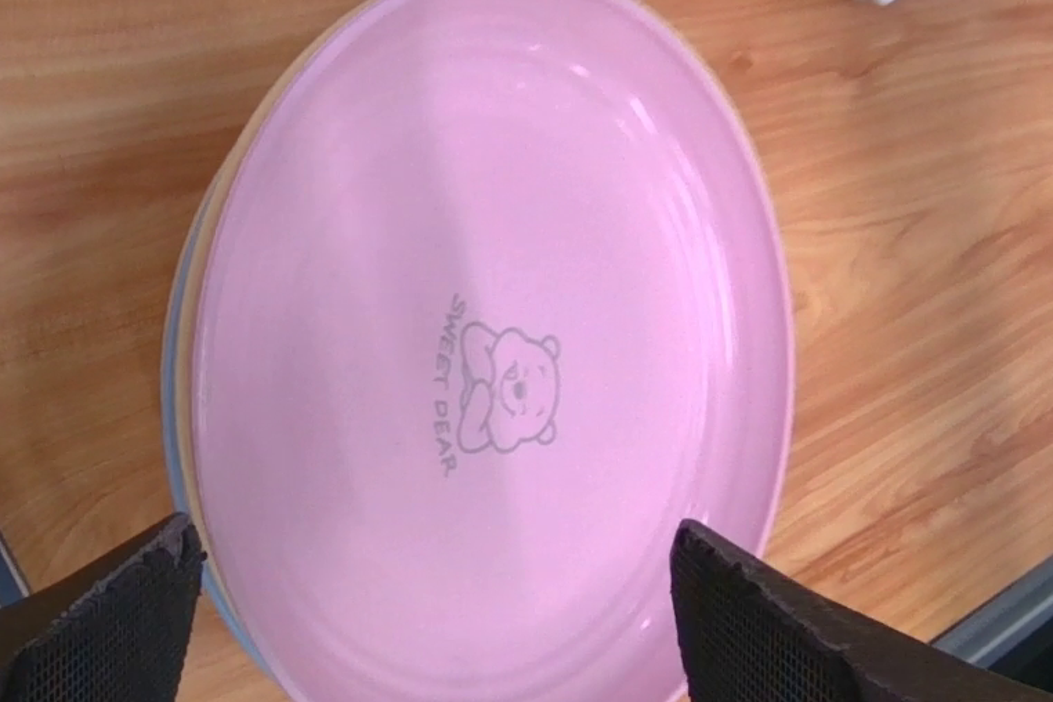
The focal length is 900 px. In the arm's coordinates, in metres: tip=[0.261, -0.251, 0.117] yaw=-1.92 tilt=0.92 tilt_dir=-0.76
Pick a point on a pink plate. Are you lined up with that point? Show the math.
Pink plate: at (487, 364)
Where the gripper would land if it went straight down: (306, 490)
Offset right in the picture ≈ 0.053 m
Offset up in the picture ≈ 0.030 m
Picture right, in the arm's axes = (cos(yaw), sin(yaw)) = (cos(-1.92), sin(-1.92)) = (-0.342, -0.940)
Picture up, in the arm's axes = (-sin(yaw), cos(yaw)) = (0.940, -0.342)
Move = offset right × picture right + offset up × picture up = 0.053 × (-0.342, -0.940) + 0.030 × (0.940, -0.342) = (0.010, -0.060) m
Target = tip + move = (0.261, -0.251) + (0.010, -0.060) = (0.271, -0.311) m
Distance to move = √(0.010² + (-0.060)²) = 0.061 m
Lined up (within 0.02 m)? 0.061 ≥ 0.02, so no
